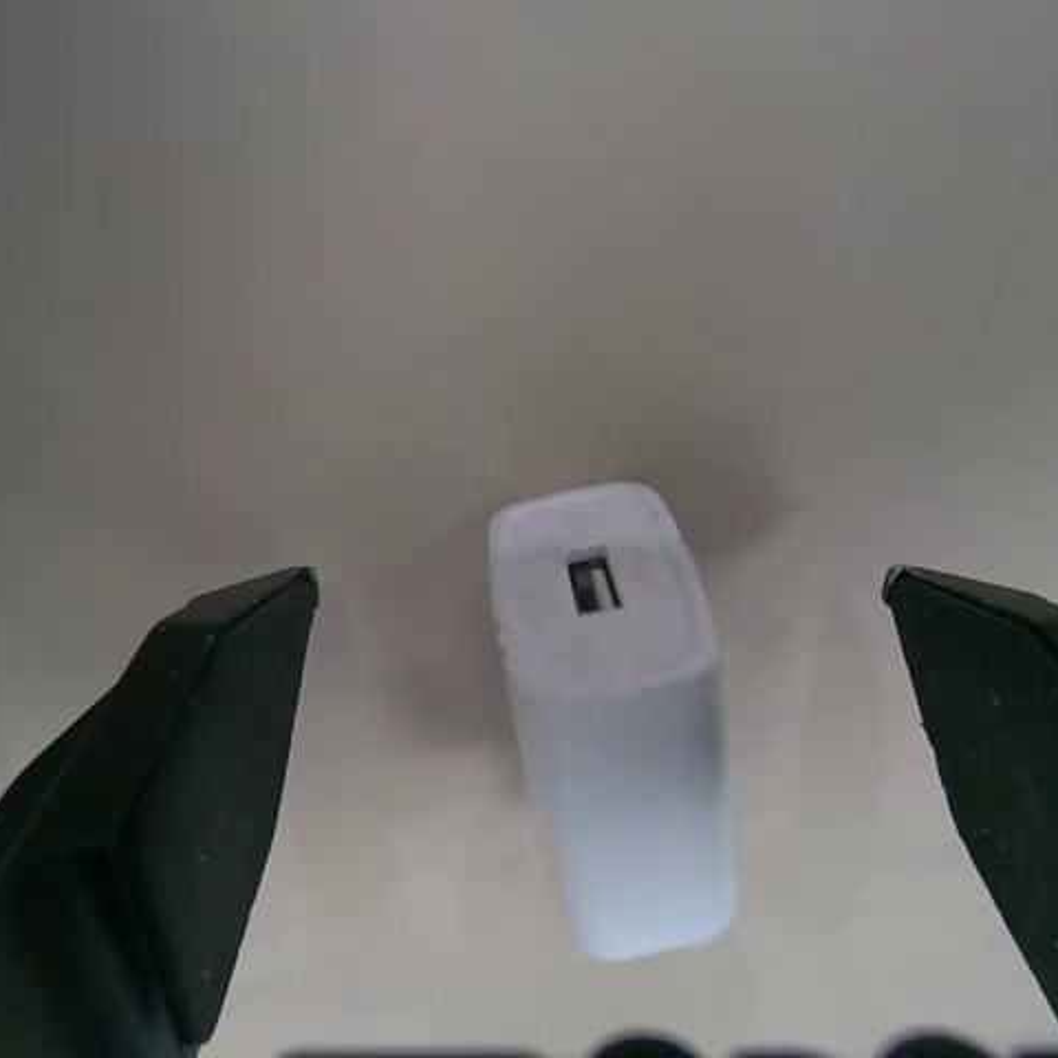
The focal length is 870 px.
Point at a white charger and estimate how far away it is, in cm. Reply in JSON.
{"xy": [609, 717], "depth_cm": 8.5}
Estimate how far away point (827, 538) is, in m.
0.112
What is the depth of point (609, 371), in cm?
9.9
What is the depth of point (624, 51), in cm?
8.3
